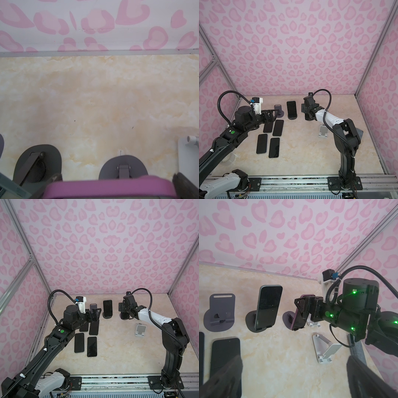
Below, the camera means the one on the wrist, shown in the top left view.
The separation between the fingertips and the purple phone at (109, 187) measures 4 centimetres.
